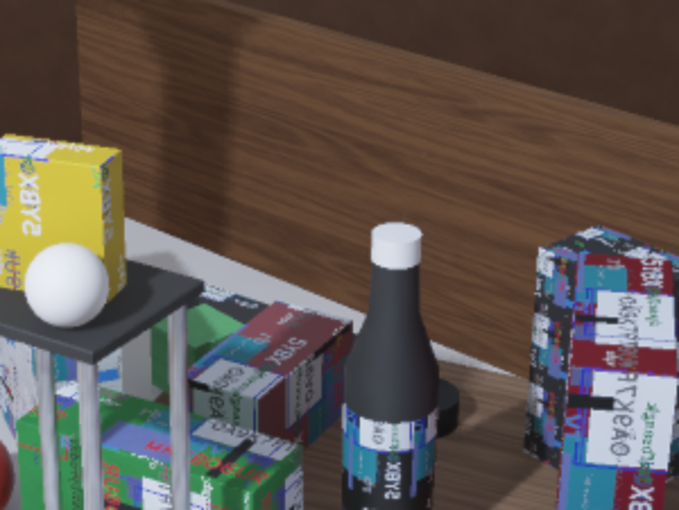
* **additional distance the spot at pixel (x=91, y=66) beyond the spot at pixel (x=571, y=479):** 103.0 cm
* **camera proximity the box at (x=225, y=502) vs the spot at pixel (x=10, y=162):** the spot at pixel (x=10, y=162)
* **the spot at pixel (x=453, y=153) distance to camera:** 170.8 cm
